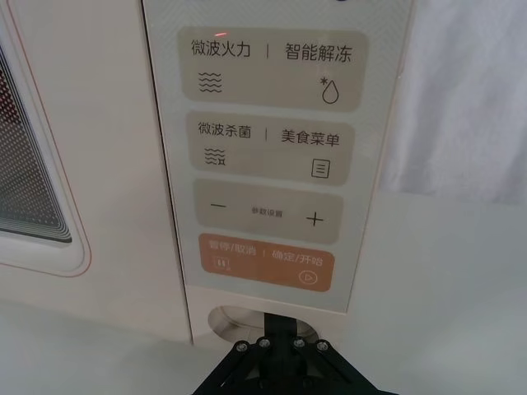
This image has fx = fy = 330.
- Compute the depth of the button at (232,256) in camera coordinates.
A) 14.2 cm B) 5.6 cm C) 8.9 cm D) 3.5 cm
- A
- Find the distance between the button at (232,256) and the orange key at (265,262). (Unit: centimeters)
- 1.5 cm
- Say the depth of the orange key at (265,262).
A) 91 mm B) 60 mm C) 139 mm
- C
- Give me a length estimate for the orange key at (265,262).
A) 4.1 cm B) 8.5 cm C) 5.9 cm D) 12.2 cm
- C
